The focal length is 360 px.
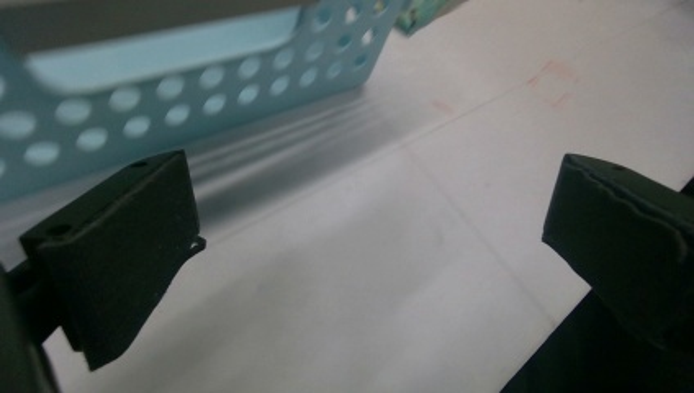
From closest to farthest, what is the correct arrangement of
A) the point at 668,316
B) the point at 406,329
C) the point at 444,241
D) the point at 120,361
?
the point at 668,316
the point at 120,361
the point at 406,329
the point at 444,241

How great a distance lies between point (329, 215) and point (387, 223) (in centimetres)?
2.7

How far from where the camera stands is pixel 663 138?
0.787ft

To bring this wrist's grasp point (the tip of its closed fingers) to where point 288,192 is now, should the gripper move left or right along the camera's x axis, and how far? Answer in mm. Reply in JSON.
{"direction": "left", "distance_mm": 31}

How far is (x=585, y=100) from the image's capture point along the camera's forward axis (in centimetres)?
24.1

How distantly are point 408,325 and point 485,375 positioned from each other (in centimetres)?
3.6

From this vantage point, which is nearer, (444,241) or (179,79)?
(179,79)

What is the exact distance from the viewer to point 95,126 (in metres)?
0.12

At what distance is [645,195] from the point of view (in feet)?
0.22

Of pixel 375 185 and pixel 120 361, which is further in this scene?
pixel 375 185

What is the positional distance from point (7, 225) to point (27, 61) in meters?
0.07

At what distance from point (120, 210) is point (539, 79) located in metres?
0.26

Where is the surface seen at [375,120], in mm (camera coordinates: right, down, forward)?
(15, -41, 191)

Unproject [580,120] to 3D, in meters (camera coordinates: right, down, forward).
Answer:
(0.152, -0.050, 0.229)

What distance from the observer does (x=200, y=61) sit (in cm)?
12.2

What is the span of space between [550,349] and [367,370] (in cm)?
8.1

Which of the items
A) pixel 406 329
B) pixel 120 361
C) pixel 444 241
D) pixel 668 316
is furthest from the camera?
pixel 444 241

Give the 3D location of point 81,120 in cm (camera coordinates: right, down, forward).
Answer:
(-8.8, -2.5, 11.6)

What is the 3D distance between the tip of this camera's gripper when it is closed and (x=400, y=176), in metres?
0.07

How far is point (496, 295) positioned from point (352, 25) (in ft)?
0.43

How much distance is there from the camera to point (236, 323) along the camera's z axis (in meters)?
0.13

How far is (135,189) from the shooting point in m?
0.07

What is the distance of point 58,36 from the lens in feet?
0.27

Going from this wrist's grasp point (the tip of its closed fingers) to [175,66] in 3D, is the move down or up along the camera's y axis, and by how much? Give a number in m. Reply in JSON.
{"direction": "up", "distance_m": 0.039}

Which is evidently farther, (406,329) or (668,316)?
(406,329)

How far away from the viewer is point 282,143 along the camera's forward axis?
171 mm

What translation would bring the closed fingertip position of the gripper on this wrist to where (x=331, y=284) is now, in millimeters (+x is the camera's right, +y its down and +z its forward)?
(-11, 40, 36)
